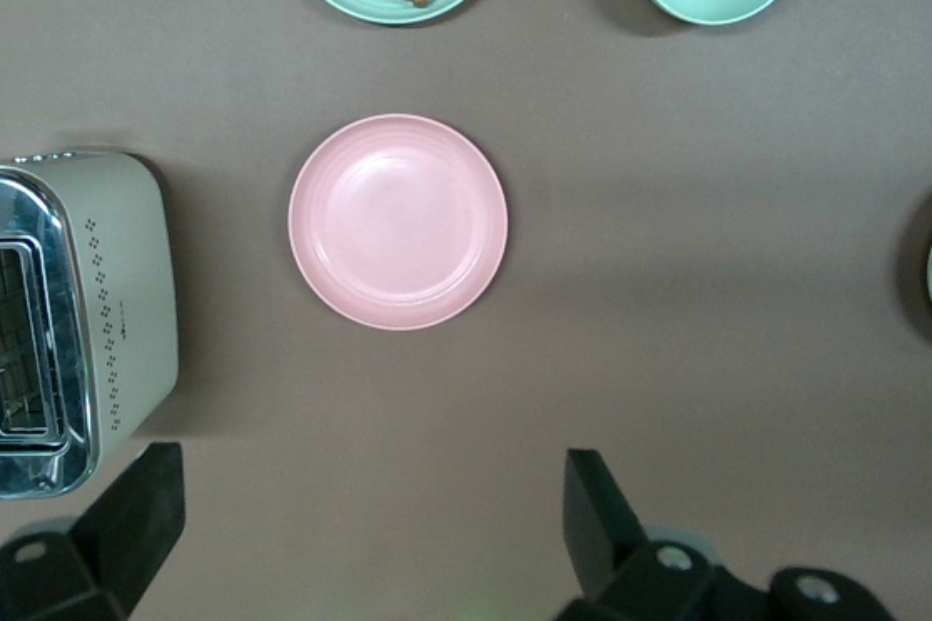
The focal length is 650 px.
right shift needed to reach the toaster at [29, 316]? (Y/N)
N
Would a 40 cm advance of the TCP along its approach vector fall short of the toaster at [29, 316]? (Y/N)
N
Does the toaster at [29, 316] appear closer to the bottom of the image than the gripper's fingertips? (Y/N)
N
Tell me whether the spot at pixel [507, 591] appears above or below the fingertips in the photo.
below
